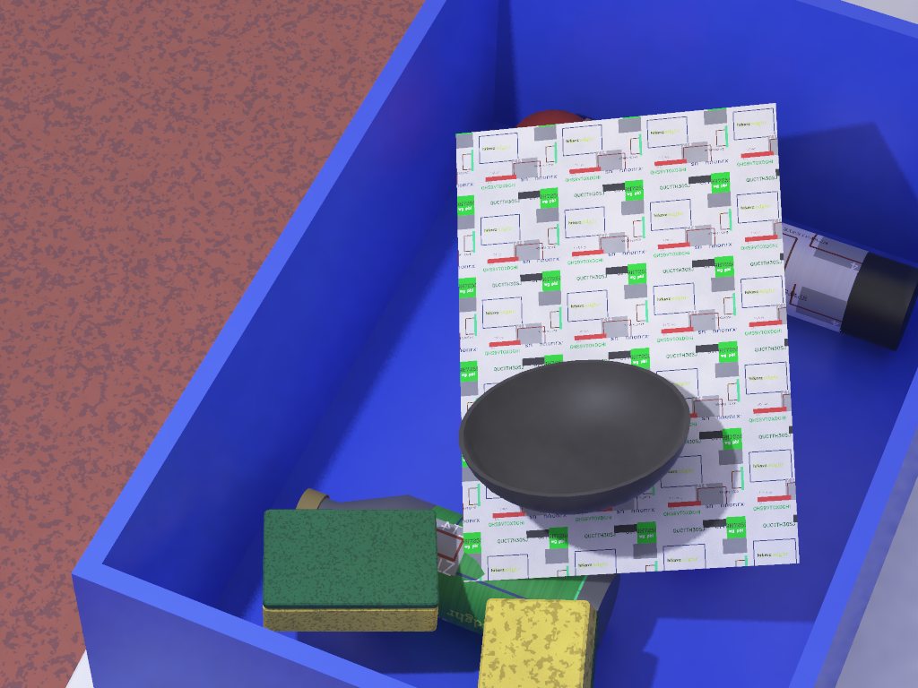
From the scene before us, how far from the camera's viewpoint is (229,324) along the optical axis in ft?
4.943

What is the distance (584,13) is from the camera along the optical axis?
1.771 m

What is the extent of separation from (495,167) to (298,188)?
112.2 cm

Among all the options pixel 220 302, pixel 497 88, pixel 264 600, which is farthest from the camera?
pixel 220 302

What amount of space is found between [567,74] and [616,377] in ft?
1.055

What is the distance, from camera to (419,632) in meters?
1.632

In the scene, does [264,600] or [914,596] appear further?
[914,596]

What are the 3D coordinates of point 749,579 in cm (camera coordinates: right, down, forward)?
(19.1, 15.5, 166.1)

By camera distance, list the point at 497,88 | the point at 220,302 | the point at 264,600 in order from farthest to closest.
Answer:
the point at 220,302
the point at 497,88
the point at 264,600

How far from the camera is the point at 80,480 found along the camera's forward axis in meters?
2.518

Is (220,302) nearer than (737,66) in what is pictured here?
No

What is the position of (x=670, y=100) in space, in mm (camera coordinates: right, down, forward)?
(150, -173, 1802)

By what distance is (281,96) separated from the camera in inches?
111.48

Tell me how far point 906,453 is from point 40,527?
1226 mm

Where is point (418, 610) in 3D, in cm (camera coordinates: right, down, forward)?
(-2.5, 16.2, 153.3)

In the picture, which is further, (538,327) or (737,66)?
(737,66)

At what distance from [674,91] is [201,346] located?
0.946m

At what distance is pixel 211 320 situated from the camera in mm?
2641

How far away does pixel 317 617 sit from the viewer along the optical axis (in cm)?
153.6

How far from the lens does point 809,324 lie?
178.8 centimetres

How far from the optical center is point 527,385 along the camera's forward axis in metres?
1.592

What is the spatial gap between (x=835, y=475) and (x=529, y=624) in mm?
282

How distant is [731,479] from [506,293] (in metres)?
0.191
